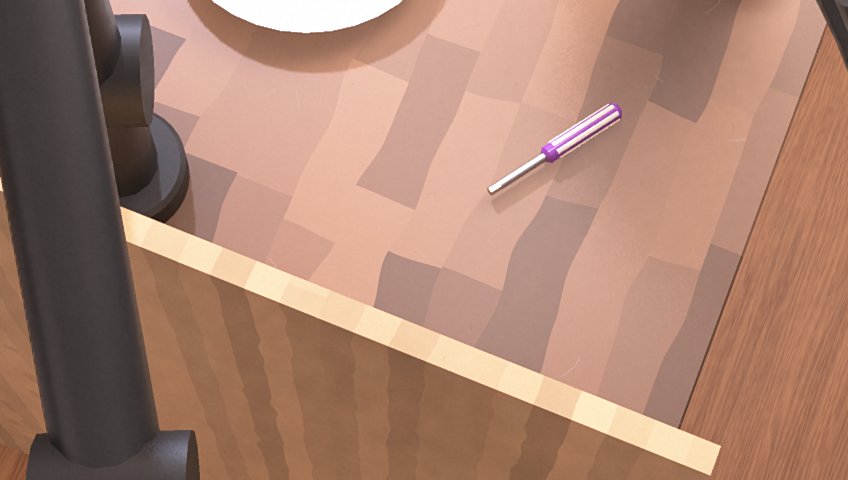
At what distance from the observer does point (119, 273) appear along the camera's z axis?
0.917m

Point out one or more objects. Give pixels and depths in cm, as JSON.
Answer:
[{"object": "screwdriver", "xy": [565, 143], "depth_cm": 137.4}]

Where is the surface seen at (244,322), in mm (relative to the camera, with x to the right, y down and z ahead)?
(-122, 56, 1146)

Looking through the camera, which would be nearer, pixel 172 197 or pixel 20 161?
pixel 20 161

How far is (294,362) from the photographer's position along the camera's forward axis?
118.9 centimetres

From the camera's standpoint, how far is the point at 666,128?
139.8 cm

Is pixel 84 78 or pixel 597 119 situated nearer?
pixel 84 78

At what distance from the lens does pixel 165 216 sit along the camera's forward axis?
1.344 meters

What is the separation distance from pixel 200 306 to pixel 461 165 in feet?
1.022

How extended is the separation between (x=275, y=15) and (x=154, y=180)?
182 millimetres

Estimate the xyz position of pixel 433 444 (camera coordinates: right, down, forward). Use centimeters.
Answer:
(0.7, 15.1, 124.2)

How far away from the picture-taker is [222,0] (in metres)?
1.407

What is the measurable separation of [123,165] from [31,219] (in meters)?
0.377

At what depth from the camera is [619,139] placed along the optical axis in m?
1.393

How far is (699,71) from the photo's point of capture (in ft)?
4.650

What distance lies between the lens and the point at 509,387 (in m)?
1.053

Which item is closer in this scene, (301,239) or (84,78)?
(84,78)

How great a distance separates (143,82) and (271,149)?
9.03 inches
